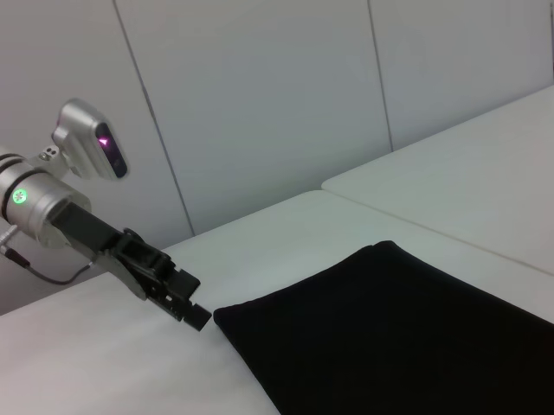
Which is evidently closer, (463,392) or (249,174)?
(463,392)

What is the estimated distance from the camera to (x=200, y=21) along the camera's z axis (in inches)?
30.58

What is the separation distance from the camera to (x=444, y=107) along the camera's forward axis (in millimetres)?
998

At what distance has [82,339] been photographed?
23.34 inches

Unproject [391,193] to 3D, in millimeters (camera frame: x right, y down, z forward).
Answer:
(161, -23, 770)

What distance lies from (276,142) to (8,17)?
0.421 meters

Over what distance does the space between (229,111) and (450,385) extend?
56.7cm

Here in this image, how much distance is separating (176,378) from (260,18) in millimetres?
559

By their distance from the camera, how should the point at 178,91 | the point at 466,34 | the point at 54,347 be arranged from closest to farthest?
the point at 54,347
the point at 178,91
the point at 466,34

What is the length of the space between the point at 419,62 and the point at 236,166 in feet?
1.253

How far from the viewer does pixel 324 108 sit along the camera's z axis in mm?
901

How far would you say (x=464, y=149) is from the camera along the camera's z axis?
34.11 inches

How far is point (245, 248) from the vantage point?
0.717 metres

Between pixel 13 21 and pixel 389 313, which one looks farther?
pixel 13 21

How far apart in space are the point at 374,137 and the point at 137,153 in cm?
42.2

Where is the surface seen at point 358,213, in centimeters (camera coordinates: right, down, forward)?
(10.8, 0.6, 73.3)

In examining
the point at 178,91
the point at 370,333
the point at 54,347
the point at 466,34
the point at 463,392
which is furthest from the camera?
the point at 466,34

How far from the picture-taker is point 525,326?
429 millimetres

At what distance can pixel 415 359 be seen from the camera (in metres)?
0.427

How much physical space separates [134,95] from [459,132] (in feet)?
1.862

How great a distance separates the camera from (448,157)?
849 millimetres

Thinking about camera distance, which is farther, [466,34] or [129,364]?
[466,34]

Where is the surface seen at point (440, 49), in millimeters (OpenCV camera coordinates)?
(285, -288, 954)
